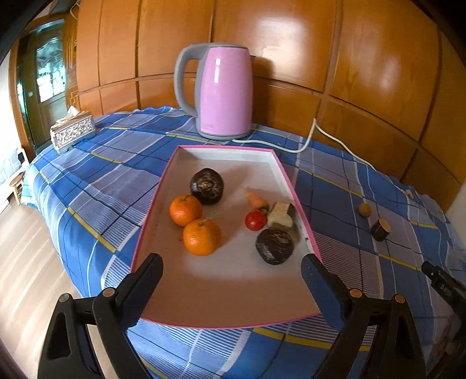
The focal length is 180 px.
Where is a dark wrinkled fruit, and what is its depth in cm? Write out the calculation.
Position in the image: (206, 184)
Opposite edges: (195, 174), (220, 198)
Size in pixels = sqrt((220 - 195)**2 + (198 - 174)**2) = 35 px
Physical size ~ 4.8 cm
Distance from the camera = focal length * physical size / size in pixels = 180 * 4.8 / 35 = 24.7 cm
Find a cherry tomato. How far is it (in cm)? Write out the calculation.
Position in the image: (254, 221)
Opposite edges: (247, 227), (263, 213)
Size in pixels = sqrt((263 - 247)**2 + (227 - 213)**2) = 21 px
Physical size ~ 2.5 cm
Distance from the camera = focal length * physical size / size in pixels = 180 * 2.5 / 21 = 21.4 cm
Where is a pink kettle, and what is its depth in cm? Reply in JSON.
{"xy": [222, 111], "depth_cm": 37.3}
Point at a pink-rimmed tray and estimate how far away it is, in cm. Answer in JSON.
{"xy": [227, 288], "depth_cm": 16.6}
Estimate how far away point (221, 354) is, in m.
0.128
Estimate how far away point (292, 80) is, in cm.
41.9
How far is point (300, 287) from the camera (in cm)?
17.0
